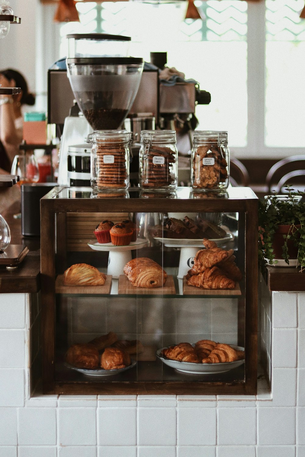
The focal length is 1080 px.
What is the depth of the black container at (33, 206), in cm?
316.5
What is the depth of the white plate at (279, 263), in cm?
277.8
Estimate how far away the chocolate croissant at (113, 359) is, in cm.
279.0
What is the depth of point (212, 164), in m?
2.814
